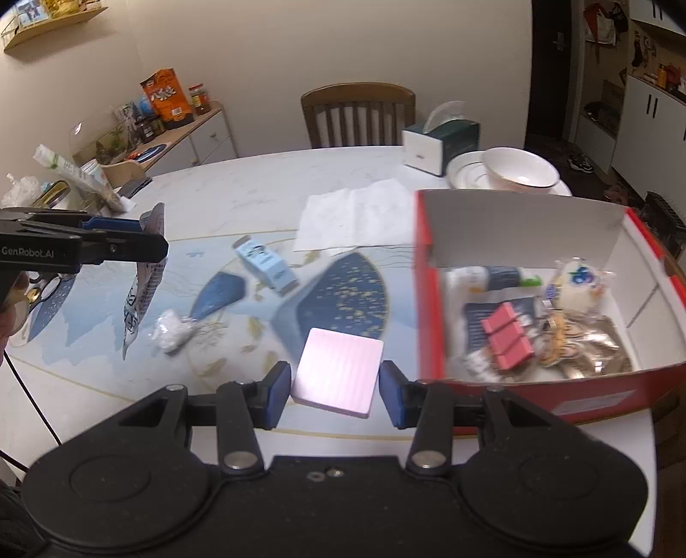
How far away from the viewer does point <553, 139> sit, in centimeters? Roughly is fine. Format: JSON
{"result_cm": 226}
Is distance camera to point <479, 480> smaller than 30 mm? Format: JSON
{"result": false}
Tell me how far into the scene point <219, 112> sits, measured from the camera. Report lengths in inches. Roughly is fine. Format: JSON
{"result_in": 45}
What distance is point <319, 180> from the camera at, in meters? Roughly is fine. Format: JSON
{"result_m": 0.56}
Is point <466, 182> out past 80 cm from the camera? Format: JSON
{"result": false}
